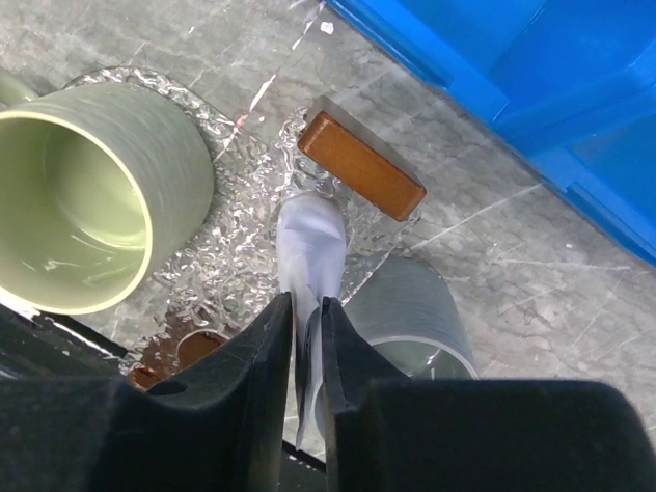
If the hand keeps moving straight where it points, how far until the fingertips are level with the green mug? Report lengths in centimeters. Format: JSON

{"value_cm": 12.1}

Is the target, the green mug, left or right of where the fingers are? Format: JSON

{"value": "left"}

